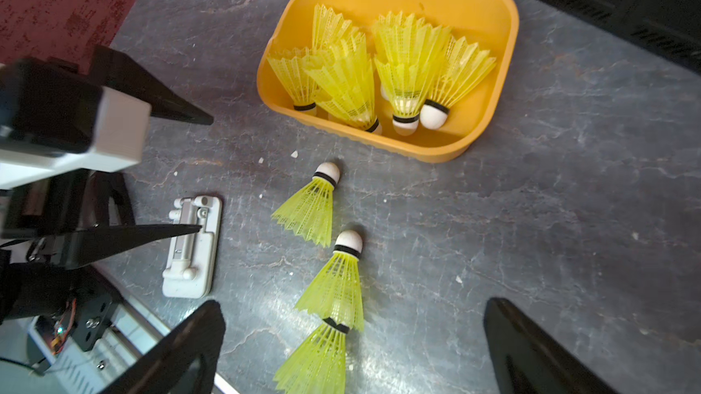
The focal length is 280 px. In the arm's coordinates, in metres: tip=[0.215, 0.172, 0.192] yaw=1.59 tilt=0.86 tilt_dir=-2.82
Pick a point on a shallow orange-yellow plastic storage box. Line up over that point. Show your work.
Shallow orange-yellow plastic storage box: at (470, 5)
Going straight down, the gripper lands at: (417, 286)
Gap right in the image: about 0.074 m
Gap up in the image: about 0.240 m
Image right, in the arm's axes = (cos(yaw), sin(yaw)) = (cos(1.59), sin(1.59)) = (-0.019, 1.000)
Image up, in the arm's axes = (-sin(yaw), cos(yaw)) = (-1.000, -0.019)
Move = gap right * image right + gap up * image up = 0.074 * (-0.019, 1.000) + 0.240 * (-1.000, -0.019) = (-0.241, 0.069) m
New position = tip + move = (0.215, 0.172) + (-0.241, 0.069) = (-0.026, 0.241) m
Length of the move = sqrt((-0.241)^2 + 0.069^2) = 0.251 m
Lined up before the move (within 0.02 m)? 0.251 >= 0.02, so no
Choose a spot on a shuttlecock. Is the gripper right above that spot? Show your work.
Shuttlecock: at (470, 65)
Going straight down, the gripper lands at: (417, 286)
Gap right in the image: about 0.065 m
Gap up in the image: about 0.177 m
Image right, in the arm's axes = (cos(yaw), sin(yaw)) = (cos(1.59), sin(1.59)) = (-0.019, 1.000)
Image up, in the arm's axes = (-sin(yaw), cos(yaw)) = (-1.000, -0.019)
Move = gap right * image right + gap up * image up = 0.065 * (-0.019, 1.000) + 0.177 * (-1.000, -0.019) = (-0.178, 0.062) m
New position = tip + move = (0.215, 0.172) + (-0.178, 0.062) = (0.037, 0.234) m
Length of the move = sqrt((-0.178)^2 + 0.062^2) = 0.188 m
Lined up (within 0.02 m)? 0.188 >= 0.02, so no
